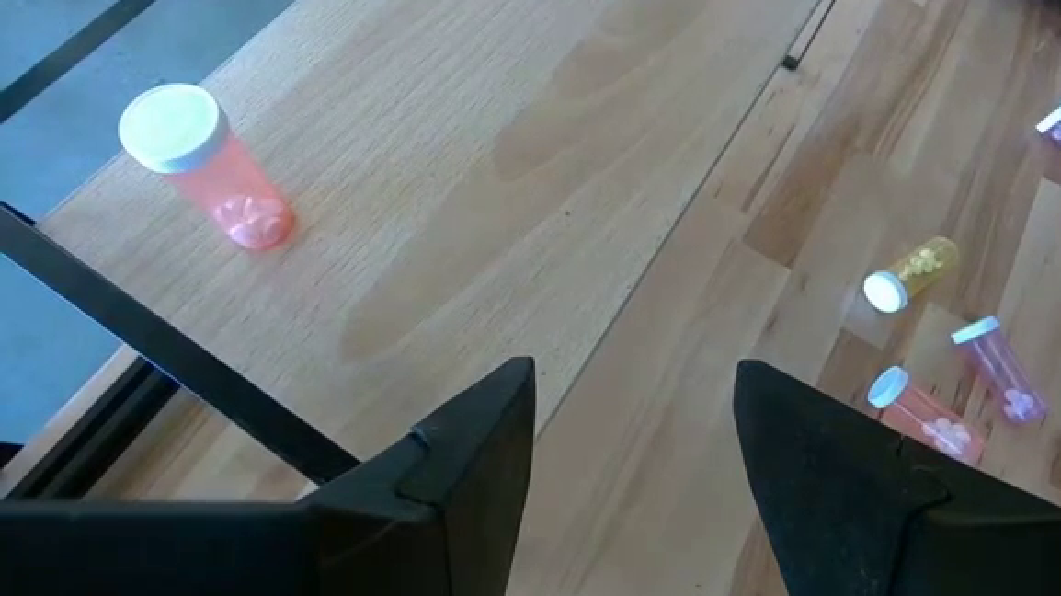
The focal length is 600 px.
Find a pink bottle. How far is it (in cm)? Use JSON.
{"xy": [177, 135], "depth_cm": 16.3}
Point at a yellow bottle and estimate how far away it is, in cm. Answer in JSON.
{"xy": [892, 286], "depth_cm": 37.3}
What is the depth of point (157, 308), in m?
0.206
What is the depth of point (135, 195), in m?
0.221
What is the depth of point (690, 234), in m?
0.397
